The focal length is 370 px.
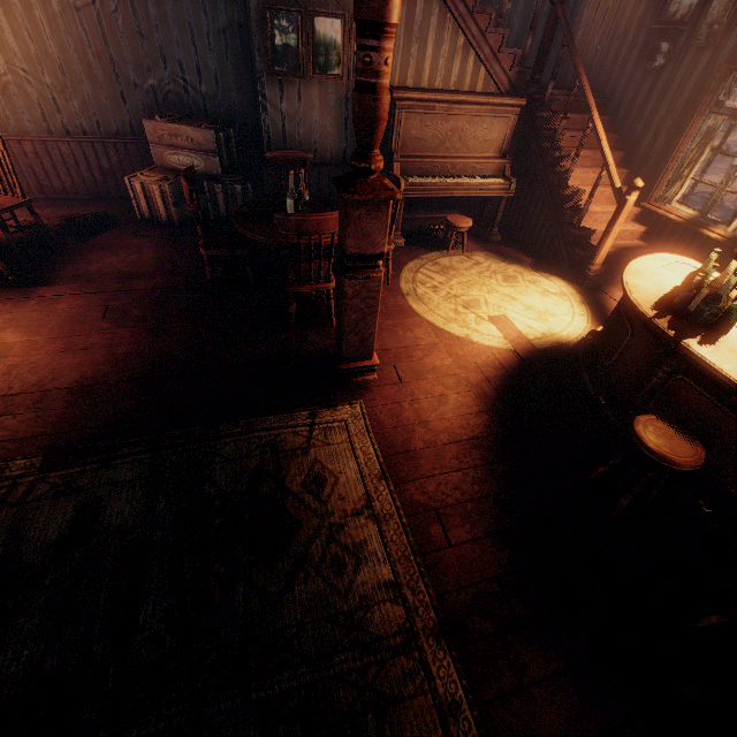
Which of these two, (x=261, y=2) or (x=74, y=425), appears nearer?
(x=74, y=425)

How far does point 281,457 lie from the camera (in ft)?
8.89

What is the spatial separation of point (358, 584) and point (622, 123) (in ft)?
24.0

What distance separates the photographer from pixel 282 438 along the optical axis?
2838 millimetres

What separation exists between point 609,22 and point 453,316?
5.61 m

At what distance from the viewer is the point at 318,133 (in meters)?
5.30

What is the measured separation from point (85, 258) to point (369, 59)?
4.49 metres

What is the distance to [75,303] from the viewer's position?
3.95 m

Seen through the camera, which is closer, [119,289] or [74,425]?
[74,425]

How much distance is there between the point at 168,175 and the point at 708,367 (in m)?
6.47

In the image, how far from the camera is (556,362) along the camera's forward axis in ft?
12.6

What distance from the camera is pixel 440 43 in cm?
499

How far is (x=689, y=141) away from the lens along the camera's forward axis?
190 inches

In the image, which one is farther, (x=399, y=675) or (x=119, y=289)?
(x=119, y=289)

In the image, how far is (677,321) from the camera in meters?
2.73

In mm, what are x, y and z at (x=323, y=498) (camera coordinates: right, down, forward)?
(-309, 880, 2502)

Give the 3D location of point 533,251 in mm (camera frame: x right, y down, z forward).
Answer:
(2645, -1871, 5898)

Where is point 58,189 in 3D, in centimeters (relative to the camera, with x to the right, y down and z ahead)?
(-498, -287, 591)

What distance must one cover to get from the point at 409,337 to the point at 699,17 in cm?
550

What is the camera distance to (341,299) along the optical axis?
2930mm

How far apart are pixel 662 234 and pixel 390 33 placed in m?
5.34

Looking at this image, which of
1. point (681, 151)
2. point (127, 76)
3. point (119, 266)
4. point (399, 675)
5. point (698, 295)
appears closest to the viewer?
point (399, 675)

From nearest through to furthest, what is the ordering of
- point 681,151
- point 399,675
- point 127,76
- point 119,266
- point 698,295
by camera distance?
point 399,675 → point 698,295 → point 119,266 → point 681,151 → point 127,76
